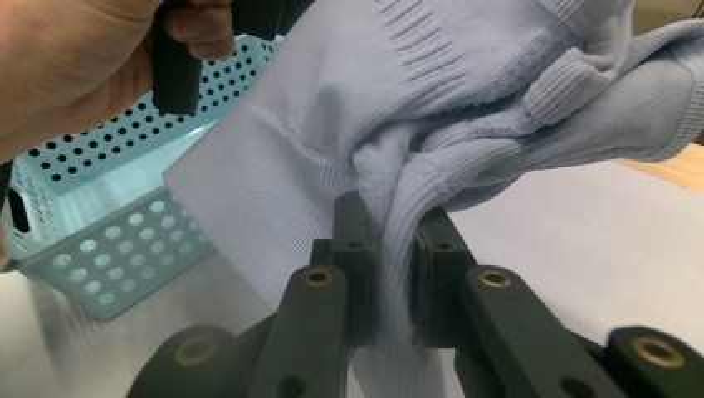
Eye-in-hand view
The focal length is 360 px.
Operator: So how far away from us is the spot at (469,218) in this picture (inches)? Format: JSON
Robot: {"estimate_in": 11.5}
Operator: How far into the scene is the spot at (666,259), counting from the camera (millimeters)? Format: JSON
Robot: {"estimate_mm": 245}
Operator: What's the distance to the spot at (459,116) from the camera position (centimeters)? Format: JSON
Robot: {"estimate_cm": 9.5}
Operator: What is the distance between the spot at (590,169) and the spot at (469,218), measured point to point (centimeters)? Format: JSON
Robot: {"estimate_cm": 12.2}
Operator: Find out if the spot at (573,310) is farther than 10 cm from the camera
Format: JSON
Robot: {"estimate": true}
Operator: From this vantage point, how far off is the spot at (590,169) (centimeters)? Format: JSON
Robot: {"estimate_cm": 31.2}
